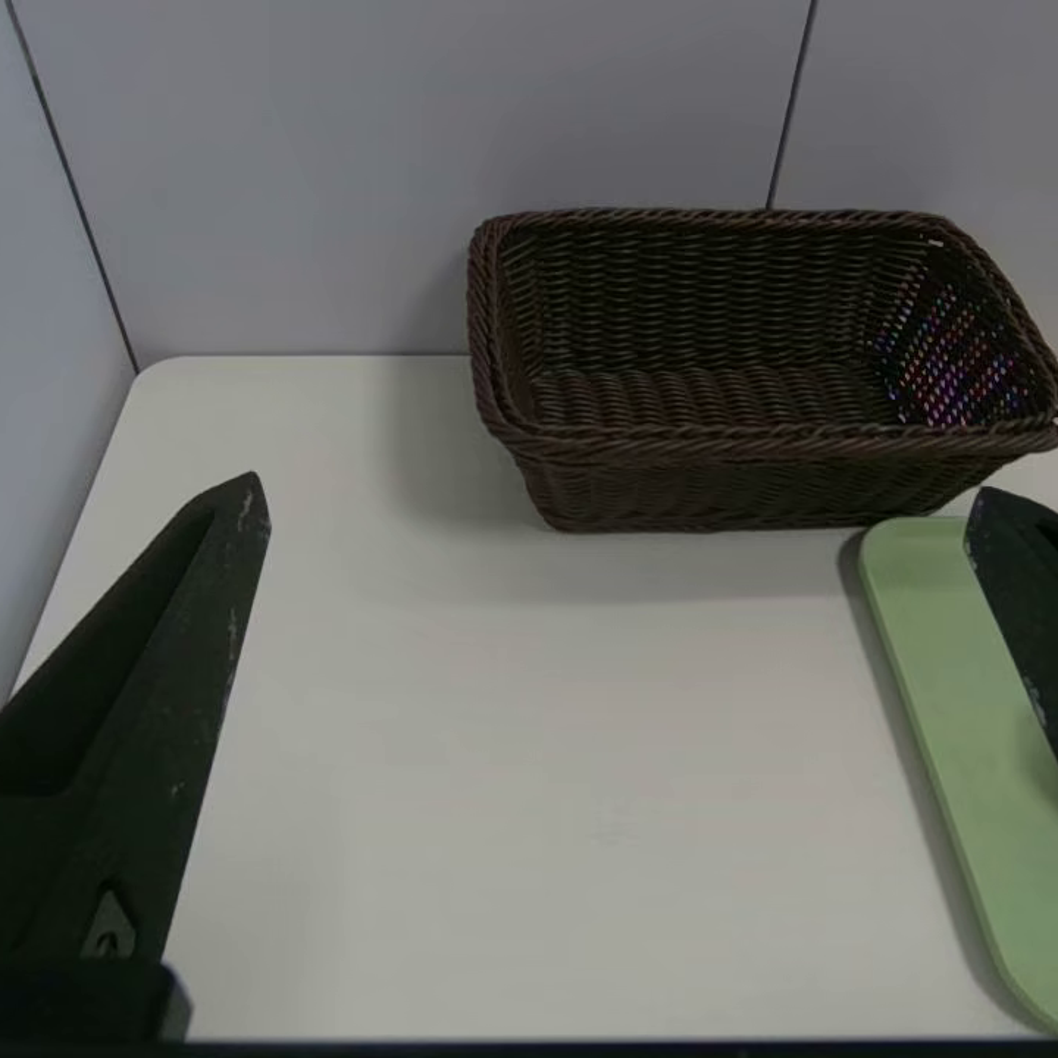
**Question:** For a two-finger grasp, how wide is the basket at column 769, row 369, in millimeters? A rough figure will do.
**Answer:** ~188 mm

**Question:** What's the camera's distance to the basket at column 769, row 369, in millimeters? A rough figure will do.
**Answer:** ~612 mm

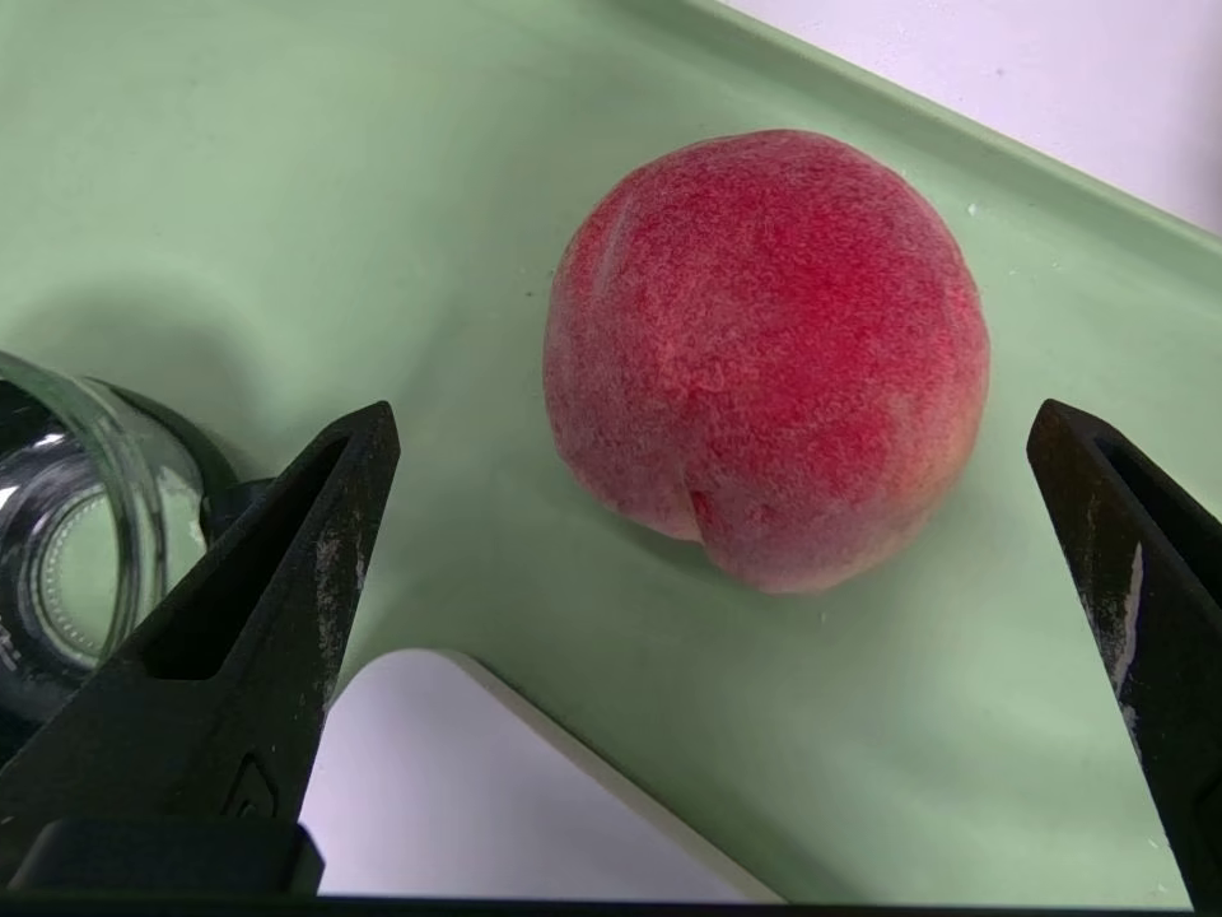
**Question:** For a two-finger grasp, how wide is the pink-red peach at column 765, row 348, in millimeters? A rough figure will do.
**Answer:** ~69 mm

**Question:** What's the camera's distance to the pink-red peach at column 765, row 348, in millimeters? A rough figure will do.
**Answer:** ~107 mm

